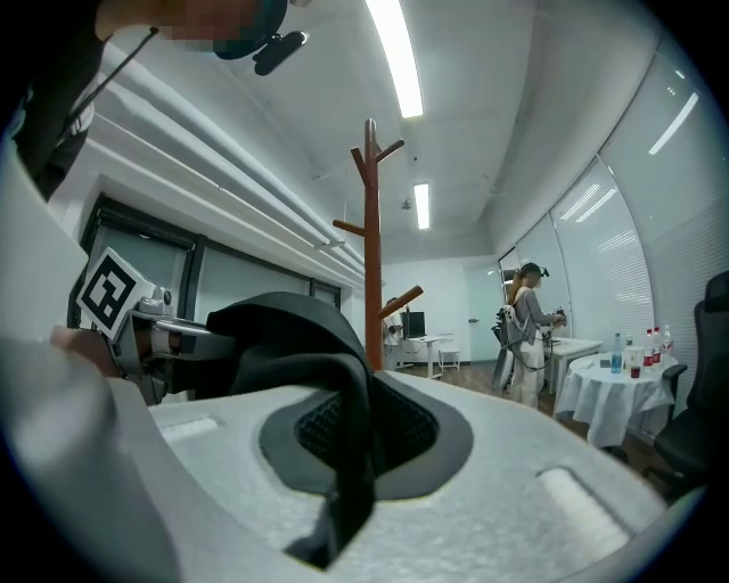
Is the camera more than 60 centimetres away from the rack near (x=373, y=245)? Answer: nope
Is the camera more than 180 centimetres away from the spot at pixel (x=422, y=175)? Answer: yep
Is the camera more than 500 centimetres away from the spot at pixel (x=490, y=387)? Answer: nope
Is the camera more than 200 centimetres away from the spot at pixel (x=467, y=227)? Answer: yep
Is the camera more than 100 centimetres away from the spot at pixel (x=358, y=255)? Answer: yep
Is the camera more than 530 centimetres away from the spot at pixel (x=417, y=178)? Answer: nope
